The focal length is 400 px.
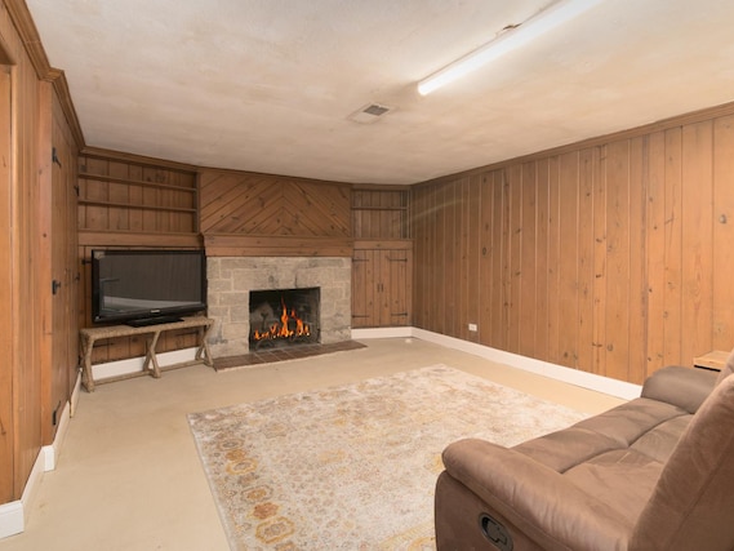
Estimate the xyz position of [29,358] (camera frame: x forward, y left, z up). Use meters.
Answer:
(2.16, 1.75, -0.43)

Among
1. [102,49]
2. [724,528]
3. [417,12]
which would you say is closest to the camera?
[724,528]

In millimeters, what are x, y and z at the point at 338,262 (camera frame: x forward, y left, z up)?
(5840, 400, 185)

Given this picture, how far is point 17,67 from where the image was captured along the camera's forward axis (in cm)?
192

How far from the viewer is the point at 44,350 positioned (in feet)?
7.93

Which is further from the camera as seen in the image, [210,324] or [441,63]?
[210,324]

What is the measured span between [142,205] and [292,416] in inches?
117

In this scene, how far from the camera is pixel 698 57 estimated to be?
2.14 metres

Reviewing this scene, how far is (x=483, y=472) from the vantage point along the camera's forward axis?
1.23m

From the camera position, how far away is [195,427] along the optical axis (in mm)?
2992

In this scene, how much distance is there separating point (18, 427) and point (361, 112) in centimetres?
274

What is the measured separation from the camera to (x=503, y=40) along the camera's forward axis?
199 cm

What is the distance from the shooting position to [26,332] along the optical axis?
2110 mm

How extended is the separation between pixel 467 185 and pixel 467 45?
3261 mm

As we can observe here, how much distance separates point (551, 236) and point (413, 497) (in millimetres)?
3069

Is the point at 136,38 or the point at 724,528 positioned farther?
the point at 136,38

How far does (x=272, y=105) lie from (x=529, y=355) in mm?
3570

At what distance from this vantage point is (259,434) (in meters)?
2.85

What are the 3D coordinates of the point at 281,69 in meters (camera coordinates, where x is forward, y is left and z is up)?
(2.37, 0.49, 1.20)

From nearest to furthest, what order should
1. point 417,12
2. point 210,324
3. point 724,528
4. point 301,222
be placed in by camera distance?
point 724,528 → point 417,12 → point 210,324 → point 301,222

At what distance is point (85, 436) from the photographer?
2.89 m

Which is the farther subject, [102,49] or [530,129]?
[530,129]

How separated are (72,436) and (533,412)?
339 cm
